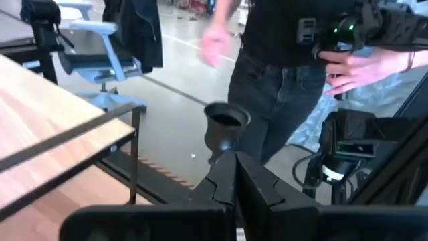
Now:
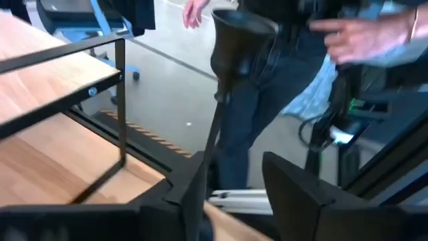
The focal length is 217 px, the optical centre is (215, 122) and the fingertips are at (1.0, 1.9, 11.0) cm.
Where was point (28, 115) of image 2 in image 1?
[67, 173]
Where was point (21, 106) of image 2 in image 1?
[61, 165]
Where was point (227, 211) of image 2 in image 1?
out of view
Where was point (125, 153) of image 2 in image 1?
[135, 193]
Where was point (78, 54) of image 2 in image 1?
[107, 122]
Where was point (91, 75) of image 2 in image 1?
[113, 135]
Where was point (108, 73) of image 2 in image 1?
[125, 132]
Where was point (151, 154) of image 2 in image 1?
[157, 193]
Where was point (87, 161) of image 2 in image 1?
[101, 201]
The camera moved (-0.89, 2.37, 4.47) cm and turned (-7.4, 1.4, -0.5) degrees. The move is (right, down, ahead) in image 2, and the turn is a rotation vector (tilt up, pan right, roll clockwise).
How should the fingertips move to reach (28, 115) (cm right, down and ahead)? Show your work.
Match in image 1: (67, 173)
Lens distortion: small
With the camera's turn undone = (67, 173) rotated by (7.4, -1.4, 0.5) degrees = (62, 143)
Parallax in x = 62 − 28 = 34 px
Pixels from centre = 62 − 215 = -153 px
Depth = (focal length × move right − pixels from centre × move ahead) / parallax = (217 × (-0.89) − (-153) × 4.47) / 34 = (-193.13 − (-683.91)) / 34 = 490.78 / 34 = 14.4 cm
Right of the camera ≈ -12.6 cm
Down from the camera ≈ -0.5 cm
Offset = (right, down, depth) − fingertips = (-12.6, -0.5, 14.4) − (1.0, 1.9, 11.0) = (-13.6, -2.4, 3.4) cm
Would the fingertips close on that exact spot? no
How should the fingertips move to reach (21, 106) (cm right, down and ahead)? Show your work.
Match in image 1: (61, 165)
Lens distortion: small
With the camera's turn undone = (61, 165) rotated by (7.4, -1.4, 0.5) degrees = (55, 136)
Parallax in x = 55 − 21 = 34 px
Pixels from centre = 55 − 215 = -160 px
Depth = (focal length × move right − pixels from centre × move ahead) / parallax = (217 × (-0.89) − (-160) × 4.47) / 34 = (-193.13 − (-715.2)) / 34 = 522.07 / 34 = 15.4 cm
Right of the camera ≈ -14.0 cm
Down from the camera ≈ -1.2 cm
Offset = (right, down, depth) − fingertips = (-14.0, -1.2, 15.4) − (1.0, 1.9, 11.0) = (-15.0, -3.1, 4.4) cm
Would the fingertips close on that exact spot? no
